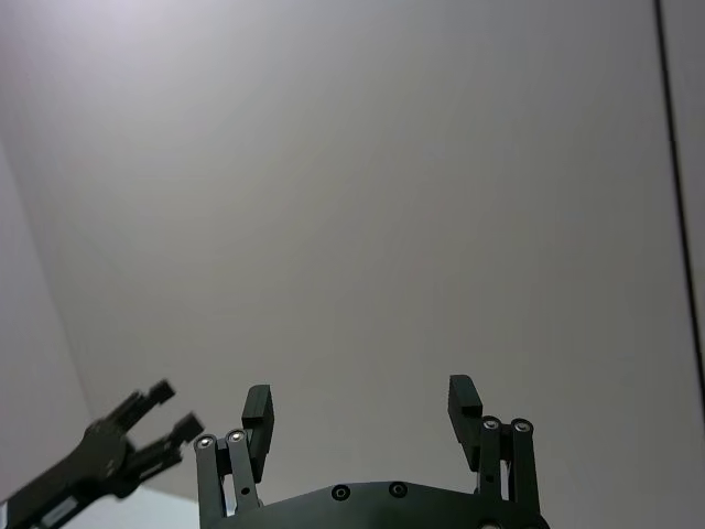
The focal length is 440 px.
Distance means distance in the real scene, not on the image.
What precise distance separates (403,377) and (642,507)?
23.2 cm

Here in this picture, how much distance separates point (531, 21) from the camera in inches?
12.59

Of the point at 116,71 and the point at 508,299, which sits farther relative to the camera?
the point at 116,71

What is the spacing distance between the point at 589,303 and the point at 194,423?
334 millimetres

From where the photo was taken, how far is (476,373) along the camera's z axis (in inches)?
16.44

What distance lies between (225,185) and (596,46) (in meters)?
0.405

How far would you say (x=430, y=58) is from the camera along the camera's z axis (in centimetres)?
36.5

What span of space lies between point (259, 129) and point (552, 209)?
0.315 metres

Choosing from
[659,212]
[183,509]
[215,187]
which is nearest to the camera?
[659,212]

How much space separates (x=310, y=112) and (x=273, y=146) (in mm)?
61

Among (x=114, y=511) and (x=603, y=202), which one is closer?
(x=603, y=202)

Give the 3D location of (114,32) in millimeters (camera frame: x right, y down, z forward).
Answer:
(-317, -313, 578)

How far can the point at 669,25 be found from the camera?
281mm

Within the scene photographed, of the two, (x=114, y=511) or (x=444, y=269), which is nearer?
(x=444, y=269)

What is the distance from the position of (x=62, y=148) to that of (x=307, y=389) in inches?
22.73

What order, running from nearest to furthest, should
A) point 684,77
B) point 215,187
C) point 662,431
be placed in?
point 684,77, point 662,431, point 215,187

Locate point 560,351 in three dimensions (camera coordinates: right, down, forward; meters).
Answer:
(0.181, 0.074, 0.371)

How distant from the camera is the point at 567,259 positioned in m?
0.350

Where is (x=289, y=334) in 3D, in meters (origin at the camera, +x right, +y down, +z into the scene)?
(-0.075, 0.086, 0.540)

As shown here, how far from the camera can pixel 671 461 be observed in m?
0.346

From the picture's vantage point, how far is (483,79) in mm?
349

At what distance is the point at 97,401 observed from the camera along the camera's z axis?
87.2 cm

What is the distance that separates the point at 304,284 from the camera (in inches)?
19.93
